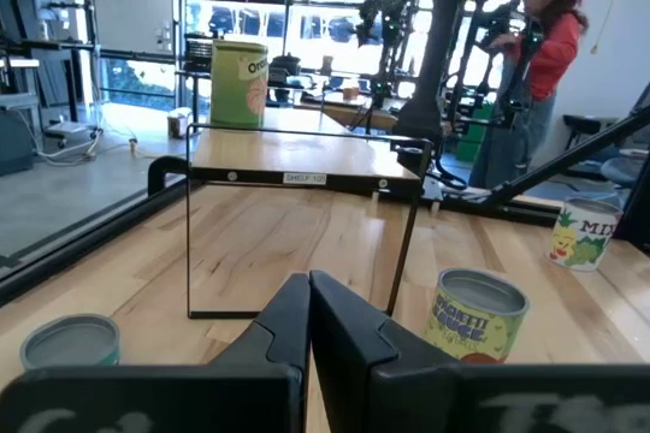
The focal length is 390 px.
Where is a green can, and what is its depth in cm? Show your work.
Location: (238, 64)
Opposite edges: (238, 125), (241, 42)
Size in pixels = sqrt((241 - 238)^2 + (125 - 42)^2) = 83 px
True size: about 8.9 cm
Distance = focal length * true size / size in pixels = 390 * 8.9 / 83 = 41.8 cm
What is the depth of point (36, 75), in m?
3.605
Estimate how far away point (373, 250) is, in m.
0.529
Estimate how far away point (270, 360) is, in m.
0.060
